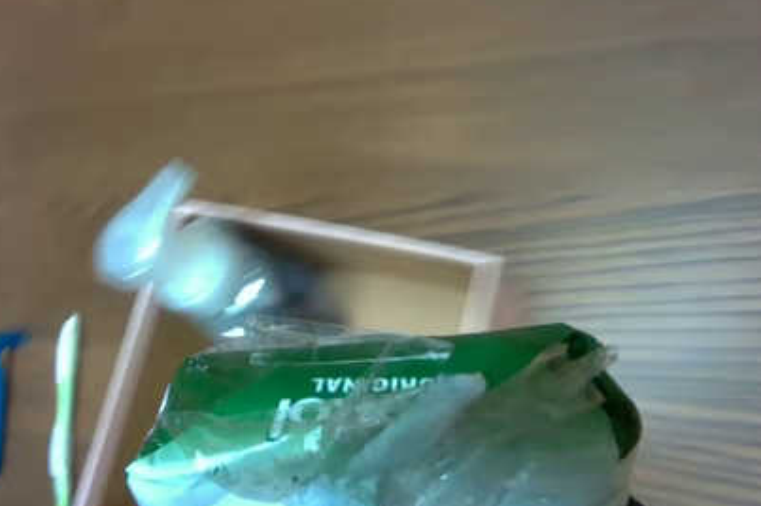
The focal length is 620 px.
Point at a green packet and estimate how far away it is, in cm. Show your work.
Location: (380, 474)
Edges: (127, 474), (627, 474)
Size in pixels = 627 - 127 = 500 px
Actual size ≈ 5.4 cm
Distance = focal length × actual size / size in pixels = 620 × 5.4 / 500 = 6.7 cm
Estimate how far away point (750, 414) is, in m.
0.31
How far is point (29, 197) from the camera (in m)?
0.53
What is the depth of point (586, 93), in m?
0.38
